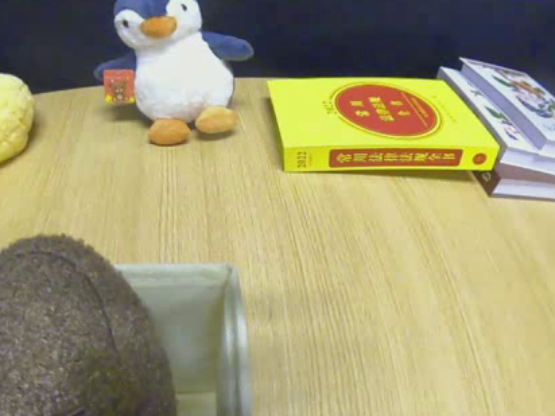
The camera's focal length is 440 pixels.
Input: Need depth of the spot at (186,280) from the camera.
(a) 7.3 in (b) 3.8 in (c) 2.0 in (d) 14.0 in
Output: (a) 7.3 in
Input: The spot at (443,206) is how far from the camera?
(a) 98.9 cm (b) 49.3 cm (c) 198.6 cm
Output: (b) 49.3 cm
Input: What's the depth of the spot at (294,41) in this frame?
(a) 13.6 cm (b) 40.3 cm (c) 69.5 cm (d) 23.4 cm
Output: (c) 69.5 cm
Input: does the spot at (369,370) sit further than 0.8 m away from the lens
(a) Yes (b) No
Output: (b) No
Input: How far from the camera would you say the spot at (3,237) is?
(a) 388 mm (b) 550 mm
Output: (a) 388 mm
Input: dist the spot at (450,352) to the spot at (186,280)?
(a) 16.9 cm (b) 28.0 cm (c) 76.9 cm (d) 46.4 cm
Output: (b) 28.0 cm
